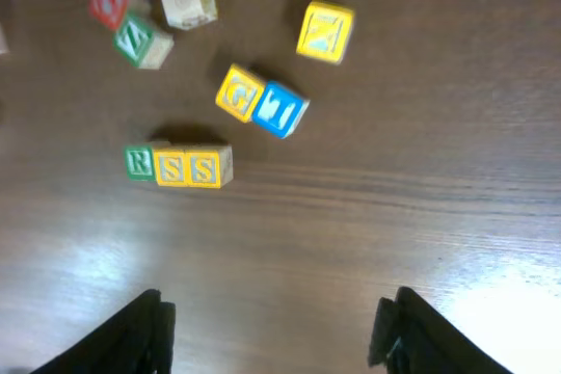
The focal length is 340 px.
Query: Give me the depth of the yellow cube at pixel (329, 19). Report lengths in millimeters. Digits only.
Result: 220
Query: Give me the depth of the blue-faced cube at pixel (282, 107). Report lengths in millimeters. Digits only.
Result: 247
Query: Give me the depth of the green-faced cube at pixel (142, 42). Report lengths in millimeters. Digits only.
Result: 264
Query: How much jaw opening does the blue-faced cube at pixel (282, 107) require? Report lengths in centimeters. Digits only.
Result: 3.2
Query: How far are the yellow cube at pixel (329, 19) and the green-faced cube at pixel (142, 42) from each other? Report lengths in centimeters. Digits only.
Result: 14.5
